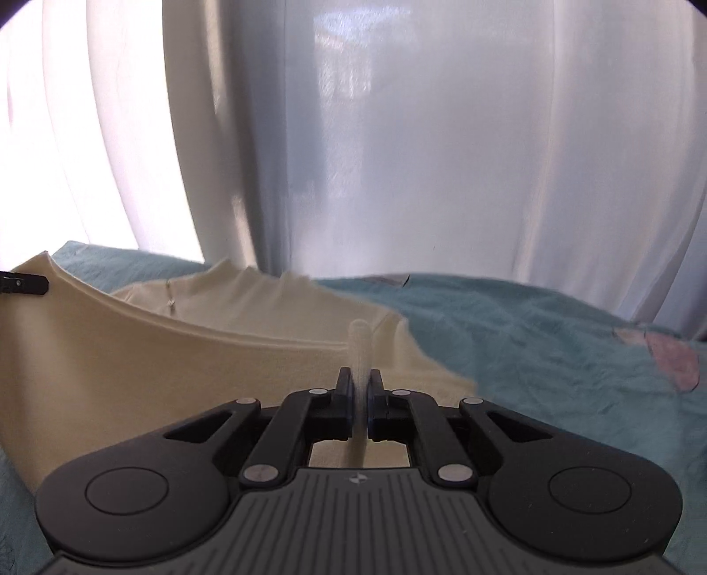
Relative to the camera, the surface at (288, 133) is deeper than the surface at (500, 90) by 8.7 cm.
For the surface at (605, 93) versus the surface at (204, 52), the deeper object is the surface at (204, 52).
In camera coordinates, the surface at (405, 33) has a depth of 26.2 cm.
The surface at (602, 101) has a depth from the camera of 23.7 cm.
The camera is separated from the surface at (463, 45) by 25.6 cm.
